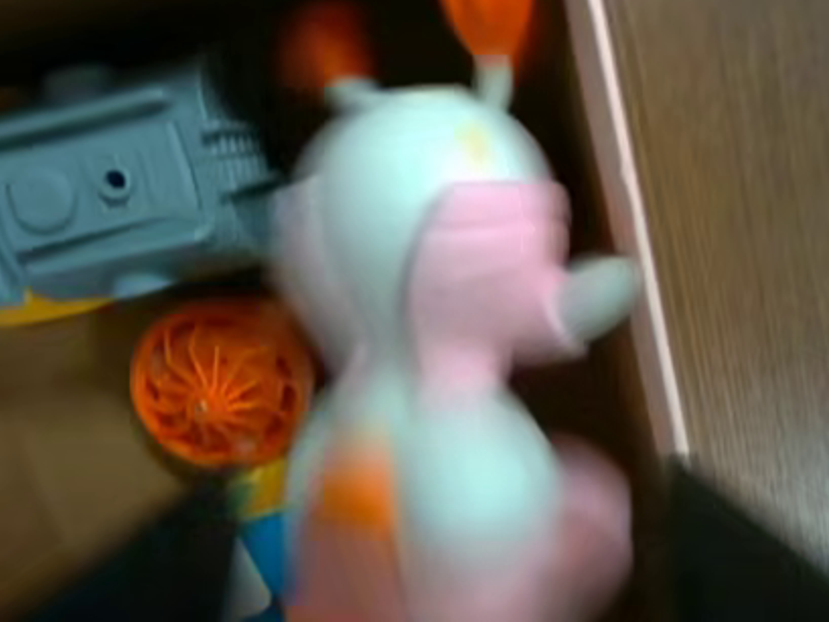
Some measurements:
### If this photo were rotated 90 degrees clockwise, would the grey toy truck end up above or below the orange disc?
above

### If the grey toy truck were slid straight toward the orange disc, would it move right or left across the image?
right

